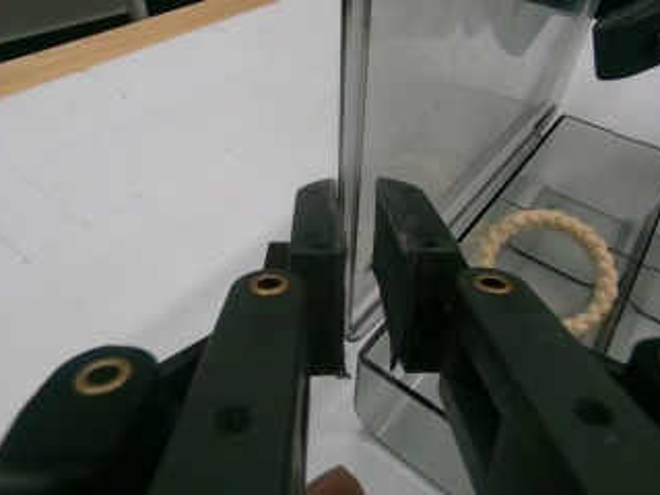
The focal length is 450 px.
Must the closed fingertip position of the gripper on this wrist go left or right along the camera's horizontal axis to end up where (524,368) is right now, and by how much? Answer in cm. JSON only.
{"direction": "right", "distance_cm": 2.0}

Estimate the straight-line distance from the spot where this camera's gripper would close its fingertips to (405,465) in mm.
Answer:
92

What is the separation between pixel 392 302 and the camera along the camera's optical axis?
0.298ft

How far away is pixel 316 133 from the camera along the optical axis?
0.288m

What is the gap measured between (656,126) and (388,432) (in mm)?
306

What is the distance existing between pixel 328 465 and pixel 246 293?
101 mm

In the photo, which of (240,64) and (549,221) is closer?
(549,221)

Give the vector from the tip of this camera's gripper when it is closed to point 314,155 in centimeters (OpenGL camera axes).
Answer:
(-1.5, 5.1, -16.3)

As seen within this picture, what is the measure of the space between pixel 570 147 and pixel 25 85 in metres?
0.361

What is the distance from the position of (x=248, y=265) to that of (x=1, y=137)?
0.617ft

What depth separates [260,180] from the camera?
0.829ft

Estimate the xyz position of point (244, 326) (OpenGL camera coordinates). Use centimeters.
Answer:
(-1.3, -1.2, -6.6)

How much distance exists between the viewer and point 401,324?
86 millimetres

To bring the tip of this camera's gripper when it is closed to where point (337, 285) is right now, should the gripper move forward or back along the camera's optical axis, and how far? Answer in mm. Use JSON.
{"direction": "back", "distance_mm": 25}

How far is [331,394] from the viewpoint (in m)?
0.167

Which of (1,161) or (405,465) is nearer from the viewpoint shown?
(405,465)

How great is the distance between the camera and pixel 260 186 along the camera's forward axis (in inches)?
9.80

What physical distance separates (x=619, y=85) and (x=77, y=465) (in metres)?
0.432

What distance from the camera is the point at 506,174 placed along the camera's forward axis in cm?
19.5

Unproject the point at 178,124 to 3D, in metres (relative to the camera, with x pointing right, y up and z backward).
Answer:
(-0.097, 0.079, -0.287)

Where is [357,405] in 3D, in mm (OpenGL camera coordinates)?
(9, -52, -148)

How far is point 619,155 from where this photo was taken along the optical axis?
0.221 meters

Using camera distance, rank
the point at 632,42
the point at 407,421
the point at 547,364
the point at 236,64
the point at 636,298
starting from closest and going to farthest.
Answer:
1. the point at 547,364
2. the point at 407,421
3. the point at 632,42
4. the point at 636,298
5. the point at 236,64

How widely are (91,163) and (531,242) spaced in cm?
24.4

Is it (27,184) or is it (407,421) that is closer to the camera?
(407,421)

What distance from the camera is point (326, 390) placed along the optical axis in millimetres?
168

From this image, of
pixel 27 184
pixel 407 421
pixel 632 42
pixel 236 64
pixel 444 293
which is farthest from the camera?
pixel 236 64
